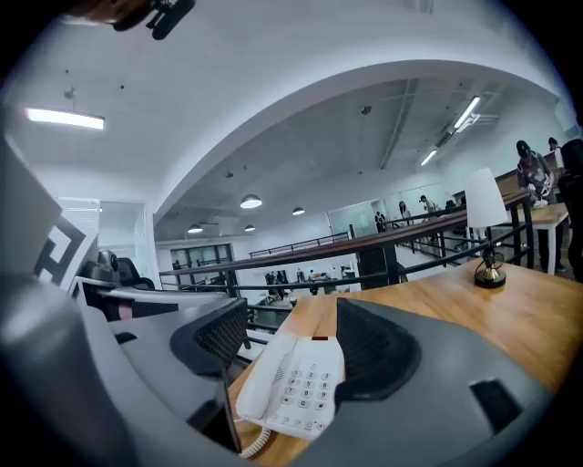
**Depth-wise, the spot at 260,162 or the spot at 310,201: which comes first?**
spot at 260,162

**Depth reading at the spot at 290,234? Use cm. Digits only.**
681

**Of the spot at 381,295 and the spot at 221,165, is the latter farther from the camera? Write 1 for yes and 0 for no.**
1

**Please estimate how far the spot at 381,295 lies from the spot at 310,201. Use cm. Digits only.**
622

